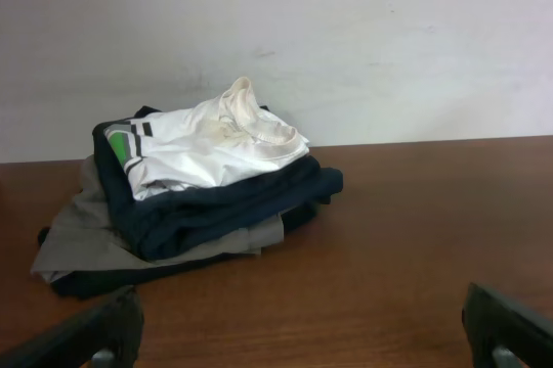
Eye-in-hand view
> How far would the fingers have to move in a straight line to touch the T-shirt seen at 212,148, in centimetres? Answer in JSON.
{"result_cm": 33.8}
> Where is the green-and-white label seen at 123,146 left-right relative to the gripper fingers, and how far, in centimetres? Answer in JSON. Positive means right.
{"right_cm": -21.8}
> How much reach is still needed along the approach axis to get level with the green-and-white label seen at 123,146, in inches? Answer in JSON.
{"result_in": 12.0}
